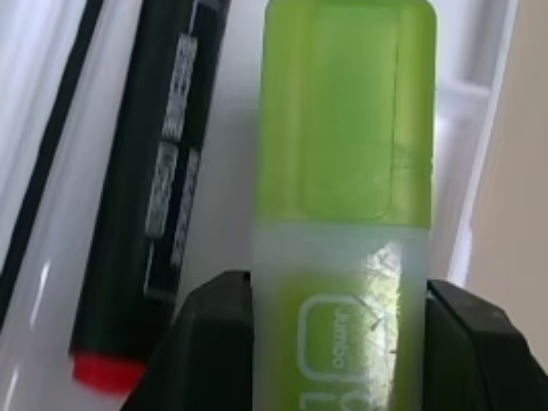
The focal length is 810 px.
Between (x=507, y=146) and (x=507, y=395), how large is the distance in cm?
9.1

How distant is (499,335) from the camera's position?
3.94 inches

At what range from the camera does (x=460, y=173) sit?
0.549 feet

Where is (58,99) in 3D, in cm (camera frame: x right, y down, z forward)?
(-4.4, -2.1, 16.8)

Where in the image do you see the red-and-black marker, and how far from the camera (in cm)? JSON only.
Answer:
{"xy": [161, 109], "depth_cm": 16.0}

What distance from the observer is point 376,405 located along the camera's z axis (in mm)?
106

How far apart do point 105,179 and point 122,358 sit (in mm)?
36

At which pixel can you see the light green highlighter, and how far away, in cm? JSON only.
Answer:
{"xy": [341, 294], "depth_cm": 10.8}

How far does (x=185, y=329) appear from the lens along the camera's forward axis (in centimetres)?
9.8

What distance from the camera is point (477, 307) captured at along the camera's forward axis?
11.0 centimetres

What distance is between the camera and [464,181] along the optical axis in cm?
16.7

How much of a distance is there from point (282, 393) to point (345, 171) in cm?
3.1

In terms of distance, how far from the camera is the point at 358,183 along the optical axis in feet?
0.36

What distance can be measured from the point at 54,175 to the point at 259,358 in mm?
77

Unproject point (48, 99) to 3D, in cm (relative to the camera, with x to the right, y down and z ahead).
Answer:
(-4.6, -2.1, 16.6)

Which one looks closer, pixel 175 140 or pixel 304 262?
pixel 304 262

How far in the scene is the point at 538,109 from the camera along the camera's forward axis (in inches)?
6.84

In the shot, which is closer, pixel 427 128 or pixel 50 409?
pixel 427 128
